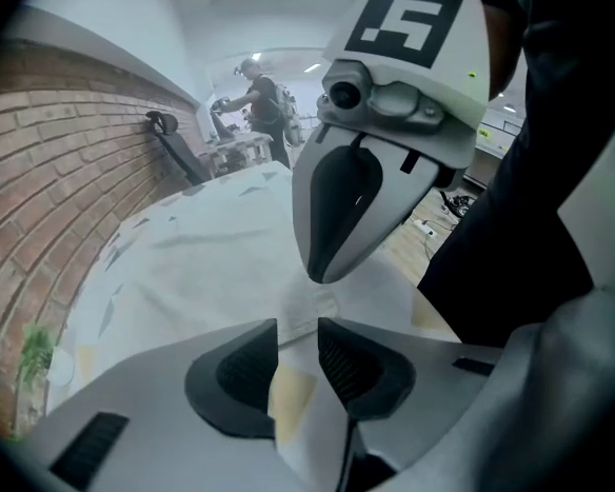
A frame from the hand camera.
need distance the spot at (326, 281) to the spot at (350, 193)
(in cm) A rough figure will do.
roughly 8 cm
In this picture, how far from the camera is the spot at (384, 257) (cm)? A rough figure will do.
17 cm or so.
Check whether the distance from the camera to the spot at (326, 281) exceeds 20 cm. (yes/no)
No
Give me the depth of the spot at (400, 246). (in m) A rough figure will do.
About 1.13 m from the camera.
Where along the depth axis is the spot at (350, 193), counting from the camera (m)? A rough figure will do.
Roughly 0.13 m.
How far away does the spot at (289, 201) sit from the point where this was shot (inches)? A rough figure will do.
I'd estimate 11 in.
